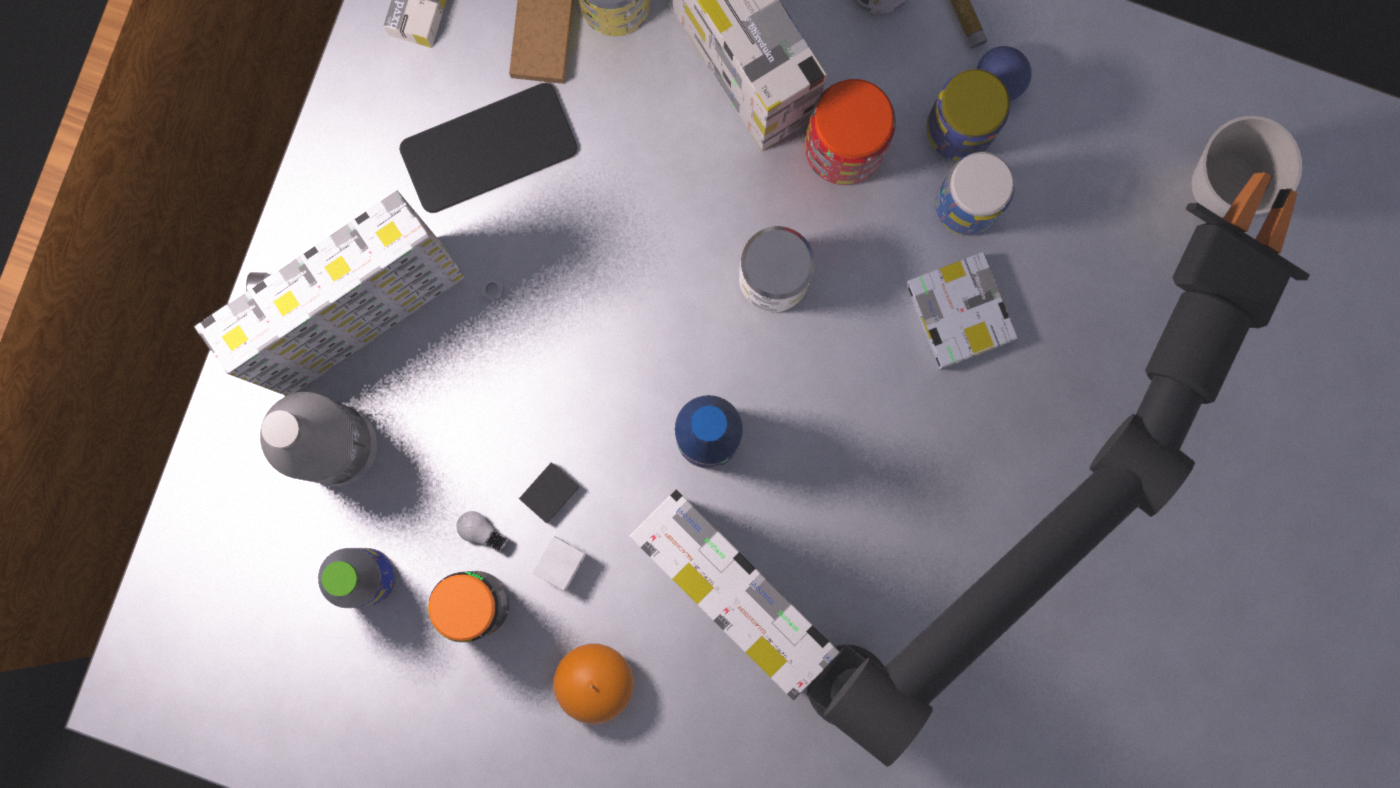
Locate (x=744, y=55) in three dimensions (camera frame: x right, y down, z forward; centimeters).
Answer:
(3.8, -29.1, 203.9)

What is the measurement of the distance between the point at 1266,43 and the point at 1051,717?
1226 millimetres

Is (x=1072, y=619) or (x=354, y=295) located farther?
(x=1072, y=619)

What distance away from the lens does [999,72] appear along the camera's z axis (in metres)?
2.196

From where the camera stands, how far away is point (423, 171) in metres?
2.233

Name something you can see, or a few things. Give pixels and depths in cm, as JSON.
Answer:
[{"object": "ball", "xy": [1008, 68], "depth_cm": 219.5}, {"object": "bulb", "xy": [479, 531], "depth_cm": 219.3}]

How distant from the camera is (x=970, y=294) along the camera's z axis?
220.7cm

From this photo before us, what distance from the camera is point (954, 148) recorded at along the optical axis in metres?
2.180

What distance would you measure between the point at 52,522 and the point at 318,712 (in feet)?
1.414

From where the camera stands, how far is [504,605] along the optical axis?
215.5 centimetres

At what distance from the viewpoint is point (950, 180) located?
2.126 metres

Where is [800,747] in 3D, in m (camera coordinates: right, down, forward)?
(0.094, 0.329, 2.206)

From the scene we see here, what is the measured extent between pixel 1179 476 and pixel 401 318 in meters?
0.753

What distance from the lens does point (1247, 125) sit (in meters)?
2.150

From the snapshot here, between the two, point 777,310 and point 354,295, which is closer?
point 354,295

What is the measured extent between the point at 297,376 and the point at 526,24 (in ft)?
1.296

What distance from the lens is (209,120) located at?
249.0 cm
